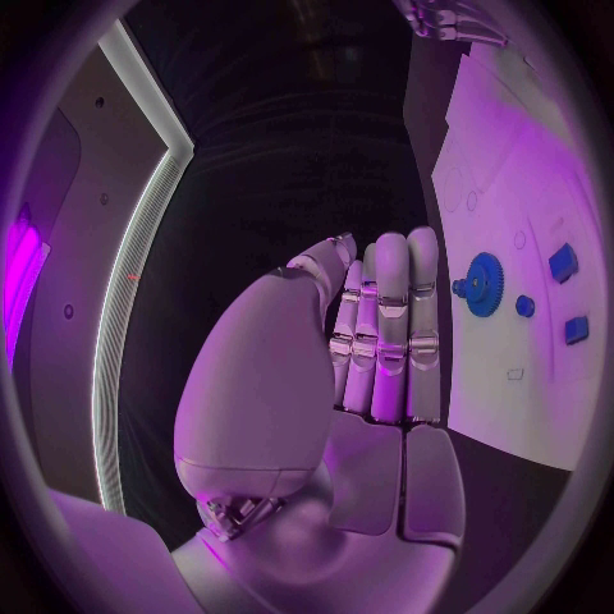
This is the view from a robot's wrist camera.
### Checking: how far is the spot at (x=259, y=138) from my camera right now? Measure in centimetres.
105.6 cm

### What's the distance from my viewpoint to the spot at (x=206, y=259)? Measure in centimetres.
88.9 cm

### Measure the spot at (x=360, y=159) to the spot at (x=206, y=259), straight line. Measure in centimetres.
99.7 cm

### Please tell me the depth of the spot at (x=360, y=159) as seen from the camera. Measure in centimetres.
82.9 cm

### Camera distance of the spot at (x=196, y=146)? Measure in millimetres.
1303 mm

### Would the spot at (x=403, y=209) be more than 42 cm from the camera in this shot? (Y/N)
Y

